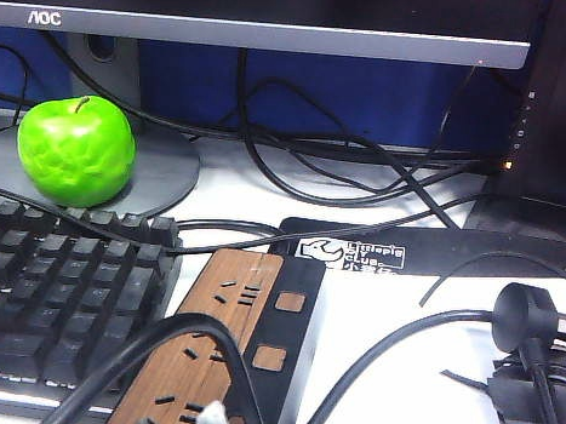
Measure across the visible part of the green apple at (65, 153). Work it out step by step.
Physical size ~ 7.9 cm
Edges: (19, 159), (134, 146)
Size in pixels = sqrt((134 - 19)**2 + (159 - 146)**2) = 116 px
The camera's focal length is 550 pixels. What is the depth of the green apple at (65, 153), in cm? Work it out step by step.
Depth = focal length * physical size / size in pixels = 550 * 7.9 / 116 = 37.5 cm
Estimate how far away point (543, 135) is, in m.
0.370
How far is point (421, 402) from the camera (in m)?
0.279
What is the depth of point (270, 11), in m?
0.350
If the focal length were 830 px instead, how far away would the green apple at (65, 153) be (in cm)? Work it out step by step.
Depth = focal length * physical size / size in pixels = 830 * 7.9 / 116 = 56.5 cm
